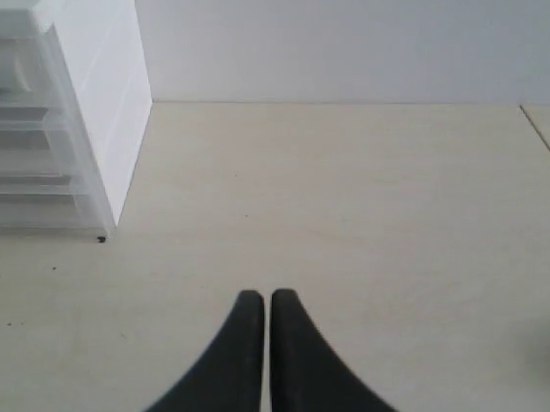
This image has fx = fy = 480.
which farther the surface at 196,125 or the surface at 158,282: surface at 196,125
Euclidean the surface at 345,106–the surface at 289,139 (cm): 11.0
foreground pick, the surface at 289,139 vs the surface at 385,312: surface at 385,312
